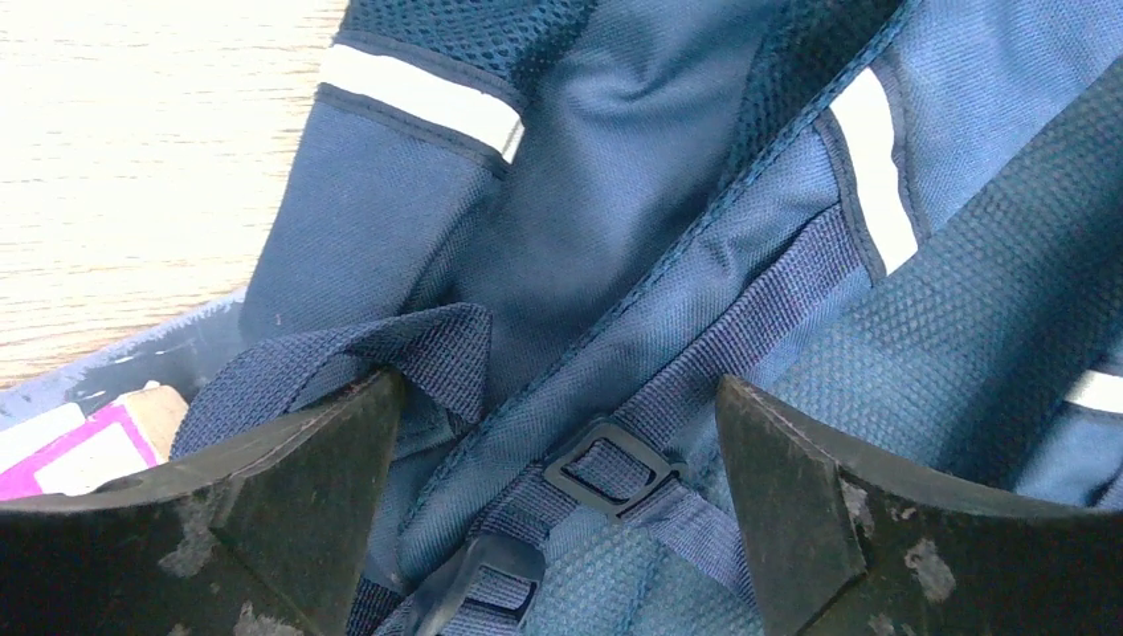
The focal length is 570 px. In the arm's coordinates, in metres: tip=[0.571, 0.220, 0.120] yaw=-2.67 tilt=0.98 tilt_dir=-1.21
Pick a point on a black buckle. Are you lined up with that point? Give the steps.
Black buckle: at (605, 431)
Spot straight below the gripper: (553, 384)
Error right in the image ≈ 0.012 m
Error up in the image ≈ -0.011 m
Image right, in the arm's axes = (cos(yaw), sin(yaw)) = (cos(-2.67), sin(-2.67)) = (-0.891, -0.454)
Image up, in the arm's axes = (-sin(yaw), cos(yaw)) = (0.454, -0.891)
Move = error right × image right + error up × image up = 0.012 × (-0.891, -0.454) + (-0.011) × (0.454, -0.891) = (-0.016, 0.004) m
Goal = tip + move = (0.571, 0.220) + (-0.016, 0.004) = (0.555, 0.224) m
Distance to move = √((-0.016)² + 0.004²) = 0.016 m
Lined up (within 0.02 m)? 0.016 < 0.02, so yes
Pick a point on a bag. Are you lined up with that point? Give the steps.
Bag: at (668, 334)
Spot straight below the gripper: (553, 384)
Error right in the image ≈ 0.028 m
Error up in the image ≈ 0.014 m
Image right, in the arm's axes = (cos(yaw), sin(yaw)) = (cos(-2.67), sin(-2.67)) = (-0.891, -0.454)
Image up, in the arm's axes = (-sin(yaw), cos(yaw)) = (0.454, -0.891)
Move = error right × image right + error up × image up = 0.028 × (-0.891, -0.454) + 0.014 × (0.454, -0.891) = (-0.019, -0.025) m
Goal = tip + move = (0.571, 0.220) + (-0.019, -0.025) = (0.552, 0.195) m
Distance to move = √((-0.019)² + (-0.025)²) = 0.031 m
Lined up (within 0.02 m)? 0.031 ≥ 0.02, so no
